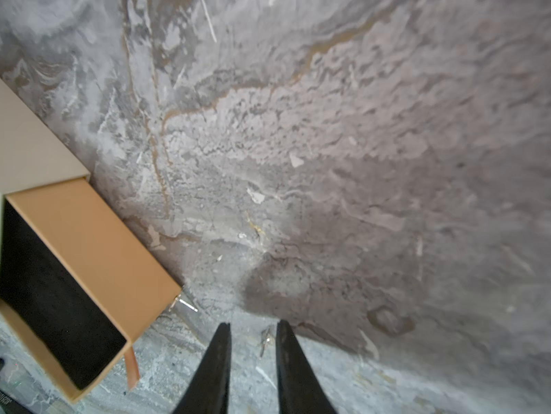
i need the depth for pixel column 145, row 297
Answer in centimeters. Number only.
9.7
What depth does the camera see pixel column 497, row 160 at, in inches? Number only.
2.6
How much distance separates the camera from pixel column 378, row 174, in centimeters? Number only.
7.5
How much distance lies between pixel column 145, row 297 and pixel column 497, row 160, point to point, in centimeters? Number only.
12.8
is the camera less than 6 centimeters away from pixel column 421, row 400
no
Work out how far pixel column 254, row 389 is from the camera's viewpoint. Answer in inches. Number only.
4.8
